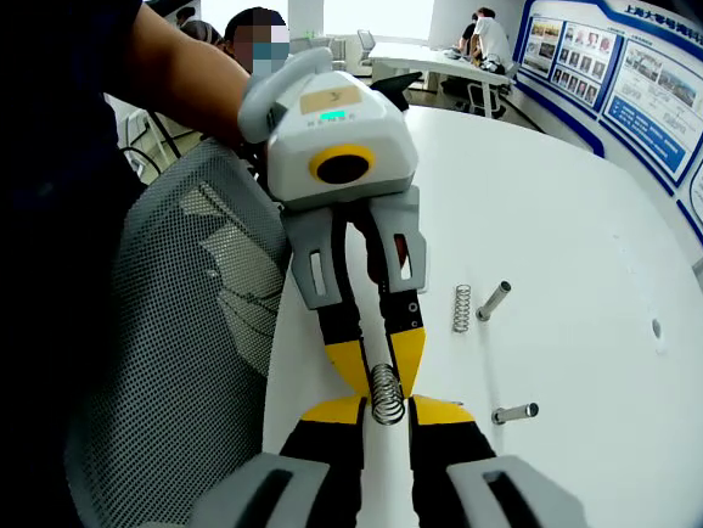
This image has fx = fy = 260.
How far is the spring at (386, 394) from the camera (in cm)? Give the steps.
Real span ≈ 1.6 cm
Endpoints: (372, 395), (402, 393)
Span in the image = √((402 − 372)² + (395 − 393)²) = 30 px
Depth = focal length × real span / span in the image = 260 × 1.6 / 30 = 13.9 cm
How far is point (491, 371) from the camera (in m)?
0.226
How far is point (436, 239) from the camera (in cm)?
31.8
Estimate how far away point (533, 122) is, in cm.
271.0
